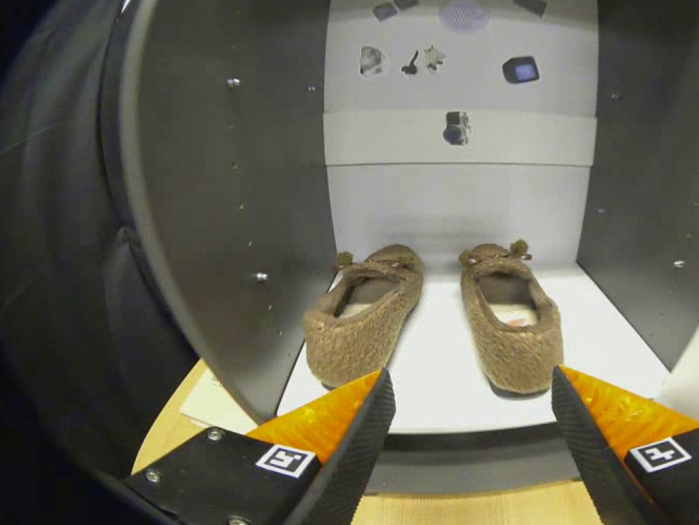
1. i need the depth for the spot at (x=525, y=166)
In m, please.
0.359 m
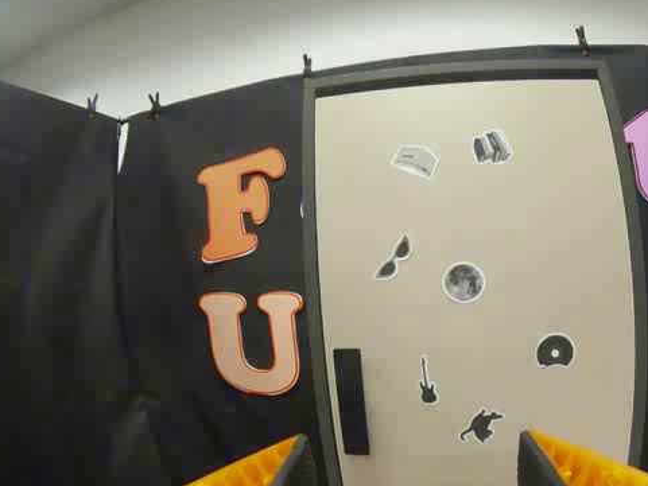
2. i need the depth for the shut cabinet door at (x=476, y=334)
In m, please.
0.420 m
